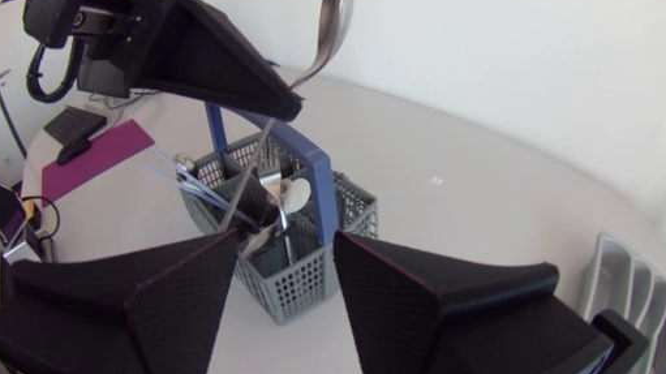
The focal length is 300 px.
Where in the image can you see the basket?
[360, 211]

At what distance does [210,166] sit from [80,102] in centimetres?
122.0

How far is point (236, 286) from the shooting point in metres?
0.360

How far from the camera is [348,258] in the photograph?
11.1cm

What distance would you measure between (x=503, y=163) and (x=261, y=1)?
95.7 centimetres

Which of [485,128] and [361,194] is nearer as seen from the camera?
[361,194]

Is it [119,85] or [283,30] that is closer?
[119,85]

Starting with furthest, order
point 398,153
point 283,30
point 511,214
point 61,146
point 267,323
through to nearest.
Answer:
point 283,30
point 61,146
point 398,153
point 511,214
point 267,323

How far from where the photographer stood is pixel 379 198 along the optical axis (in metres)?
0.489

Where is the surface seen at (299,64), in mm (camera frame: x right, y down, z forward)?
(-112, -431, 978)

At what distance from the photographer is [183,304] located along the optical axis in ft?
0.215

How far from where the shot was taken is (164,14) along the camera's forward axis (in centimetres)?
9.3

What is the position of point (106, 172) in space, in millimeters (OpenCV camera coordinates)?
(-531, -23, 551)

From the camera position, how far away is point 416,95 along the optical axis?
0.760 m

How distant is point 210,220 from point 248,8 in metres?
1.025

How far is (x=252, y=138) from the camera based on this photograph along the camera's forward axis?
16.56 inches

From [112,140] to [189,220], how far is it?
475 mm

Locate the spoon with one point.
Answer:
[327, 12]

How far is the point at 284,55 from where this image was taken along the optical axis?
0.998 m
